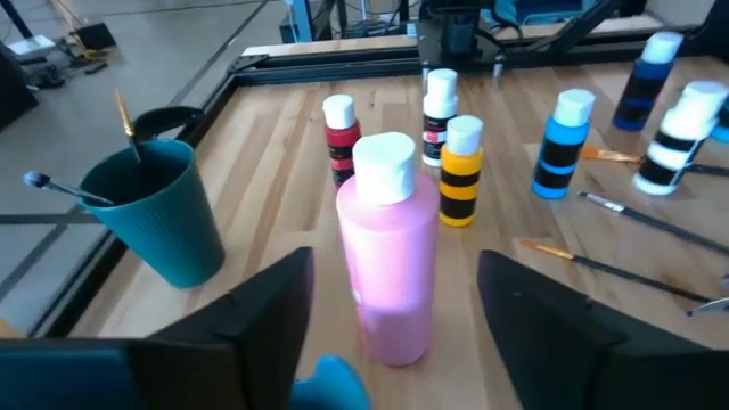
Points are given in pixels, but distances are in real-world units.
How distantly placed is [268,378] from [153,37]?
4.772 m

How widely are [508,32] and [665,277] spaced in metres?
0.494

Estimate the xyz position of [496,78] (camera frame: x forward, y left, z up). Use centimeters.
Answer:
(54.9, -19.3, 19.4)

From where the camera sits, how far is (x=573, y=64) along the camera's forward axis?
0.558 m

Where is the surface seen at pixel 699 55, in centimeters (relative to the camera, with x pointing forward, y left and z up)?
(53.5, -48.8, 22.4)

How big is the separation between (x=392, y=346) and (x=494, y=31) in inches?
23.41

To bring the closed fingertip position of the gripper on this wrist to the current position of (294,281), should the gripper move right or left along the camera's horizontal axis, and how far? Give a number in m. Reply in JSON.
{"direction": "left", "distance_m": 0.026}

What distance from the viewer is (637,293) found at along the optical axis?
27.2 cm

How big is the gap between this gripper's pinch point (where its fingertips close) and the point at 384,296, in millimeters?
87

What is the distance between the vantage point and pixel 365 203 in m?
0.165

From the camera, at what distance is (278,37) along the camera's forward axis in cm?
337.6

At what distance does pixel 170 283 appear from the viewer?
31.3cm

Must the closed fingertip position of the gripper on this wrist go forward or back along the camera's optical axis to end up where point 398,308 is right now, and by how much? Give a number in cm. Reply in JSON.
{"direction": "forward", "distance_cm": 9.0}

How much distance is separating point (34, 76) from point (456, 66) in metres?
4.003

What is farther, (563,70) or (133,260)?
(563,70)

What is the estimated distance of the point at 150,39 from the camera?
3.797 meters

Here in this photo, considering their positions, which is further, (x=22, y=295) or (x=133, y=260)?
(x=22, y=295)

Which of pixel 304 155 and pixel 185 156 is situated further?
pixel 304 155

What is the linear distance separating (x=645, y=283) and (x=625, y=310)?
1.26 inches

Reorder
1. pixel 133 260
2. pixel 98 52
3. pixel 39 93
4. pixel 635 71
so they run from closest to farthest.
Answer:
1. pixel 133 260
2. pixel 635 71
3. pixel 39 93
4. pixel 98 52

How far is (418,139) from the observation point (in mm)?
449

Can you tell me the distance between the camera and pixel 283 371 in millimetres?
76

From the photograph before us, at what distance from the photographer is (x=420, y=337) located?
233mm

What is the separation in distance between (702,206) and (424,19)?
1.757 feet

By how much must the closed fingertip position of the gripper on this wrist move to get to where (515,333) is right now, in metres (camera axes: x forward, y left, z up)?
(-0.025, -0.024, -0.010)

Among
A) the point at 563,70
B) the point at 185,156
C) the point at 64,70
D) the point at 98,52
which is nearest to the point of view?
the point at 185,156

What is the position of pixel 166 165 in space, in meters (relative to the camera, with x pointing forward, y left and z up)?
(0.299, 0.163, 0.035)
